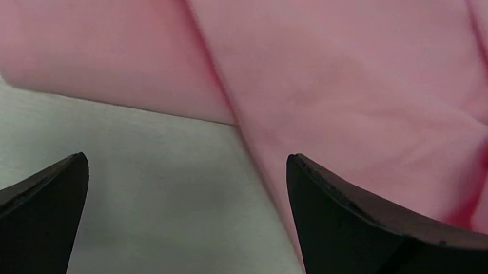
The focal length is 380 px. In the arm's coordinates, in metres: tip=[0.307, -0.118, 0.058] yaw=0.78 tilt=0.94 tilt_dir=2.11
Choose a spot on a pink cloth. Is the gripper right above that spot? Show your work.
Pink cloth: at (328, 19)
Where the gripper would land: (164, 152)
Gap right in the picture ≈ 0.097 m
Gap up in the picture ≈ 0.077 m
Picture right, in the arm's axes = (cos(yaw), sin(yaw)) = (cos(0.78), sin(0.78)) = (0.711, 0.703)
Picture up, in the arm's axes = (-sin(yaw), cos(yaw)) = (-0.703, 0.711)
Move = gap right · picture right + gap up · picture up = 0.097 · (0.711, 0.703) + 0.077 · (-0.703, 0.711) = (0.015, 0.123) m
Goal = tip + move = (0.307, -0.118) + (0.015, 0.123) = (0.322, 0.005) m
Length of the move = √(0.015² + 0.123²) = 0.124 m
Lined up (within 0.02 m)? 0.124 ≥ 0.02, so no
